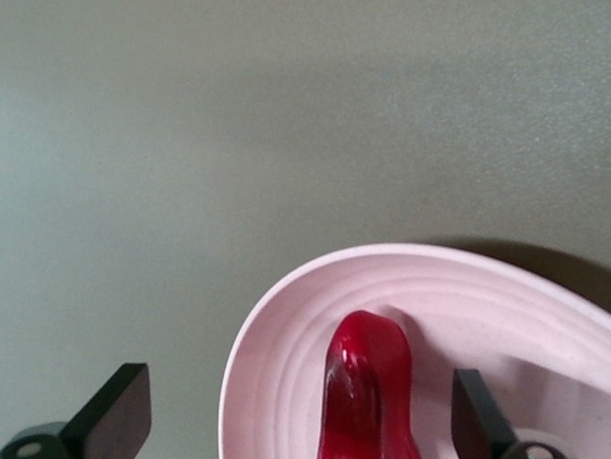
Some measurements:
Checking the spot at pixel [118, 0] against the pale pink round plate at [570, 344], the farther from the camera turns out to be the spot at pixel [118, 0].
From the lens, the spot at pixel [80, 438] is about 4.7 inches away.
The spot at pixel [537, 53] and the spot at pixel [162, 338] differ in depth, and the closer of them is the spot at pixel [537, 53].
